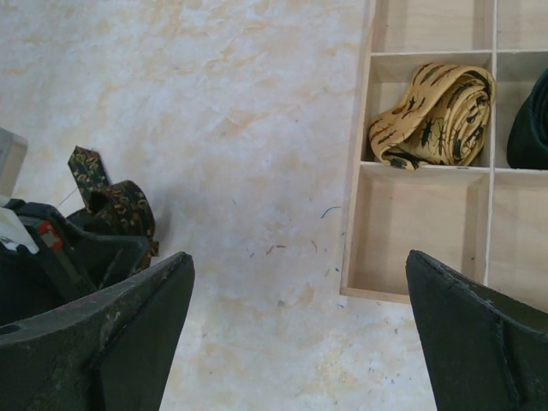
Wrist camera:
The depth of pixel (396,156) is 0.306m.
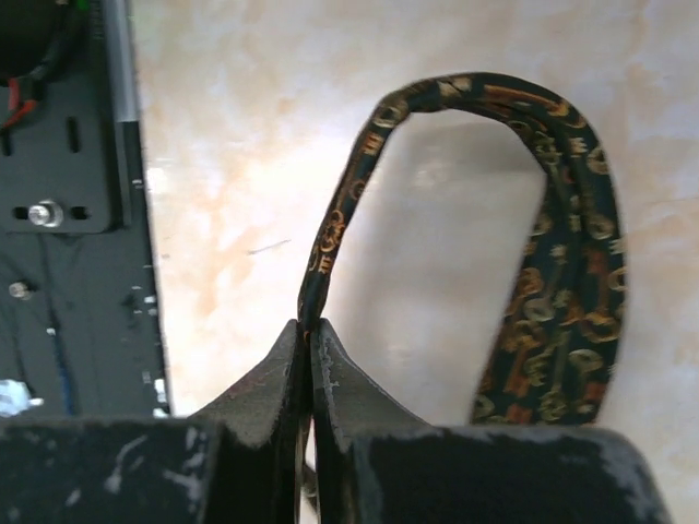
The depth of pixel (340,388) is 0.091m.
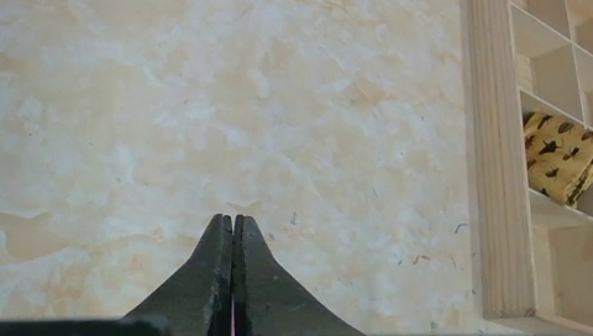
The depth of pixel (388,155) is 0.488m.
